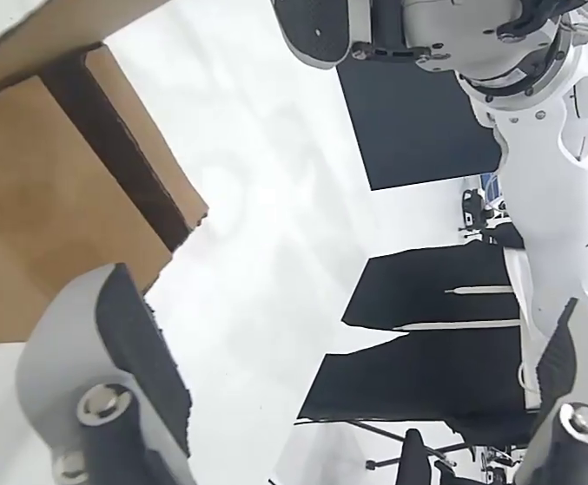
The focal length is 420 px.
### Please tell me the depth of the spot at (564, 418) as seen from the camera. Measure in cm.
Approx. 7.0 centimetres

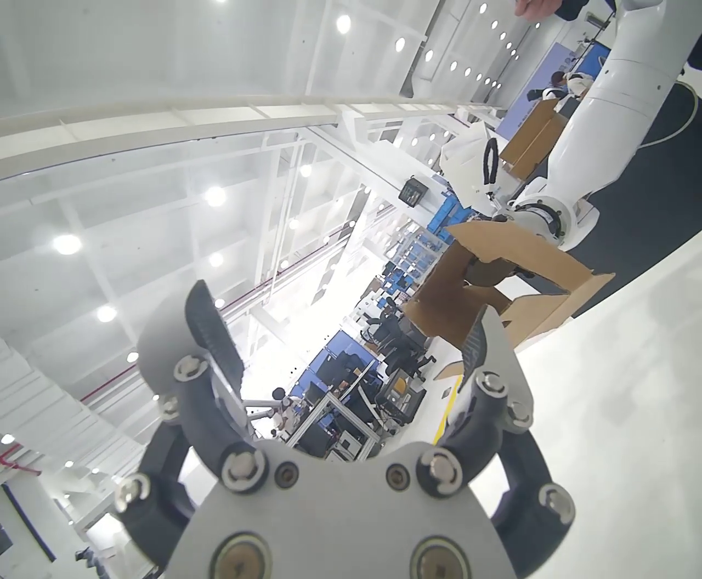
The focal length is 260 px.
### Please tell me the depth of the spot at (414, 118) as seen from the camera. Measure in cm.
Approx. 730.2 centimetres

